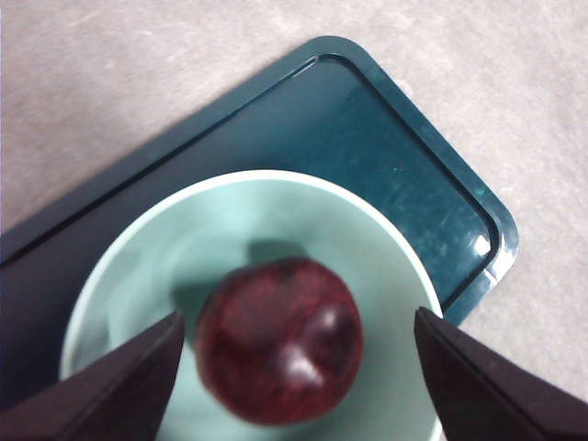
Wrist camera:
Shift needed to aim at the bowl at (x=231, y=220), excluding any forward motion in mm? Answer: 29 to the left, then 12 up
How far ahead of the fingertips, along the gripper's axis, is the dark tray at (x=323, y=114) in mm? Just the number. Answer: 127
How far off are the gripper fingertips from the apple in mm? Just the number. Answer: 16
How much do the fingers need to go left or right to get in line with the dark tray in mm? Answer: 11 to the right
Project the fingertip-to-bowl vector onto the approach axis: how long is it in mm? Just the number. Answer: 54
wrist cam: the dark tray above or below the jaws' center line, how far
(in mm) Answer: 46 up
